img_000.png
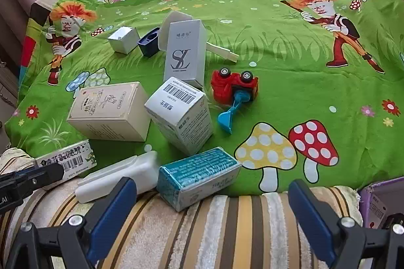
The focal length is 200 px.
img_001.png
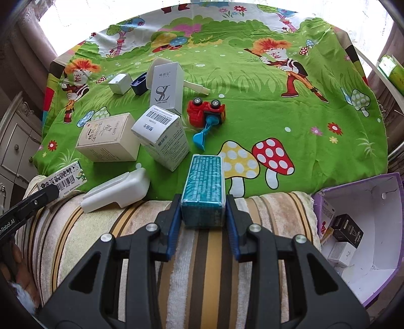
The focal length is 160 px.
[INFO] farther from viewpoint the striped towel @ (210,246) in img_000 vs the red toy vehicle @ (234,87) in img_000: The red toy vehicle
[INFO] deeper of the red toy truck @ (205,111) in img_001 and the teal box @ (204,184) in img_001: The red toy truck
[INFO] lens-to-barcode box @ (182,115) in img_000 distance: 6 inches
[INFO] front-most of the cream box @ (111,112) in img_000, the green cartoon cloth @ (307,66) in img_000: The cream box
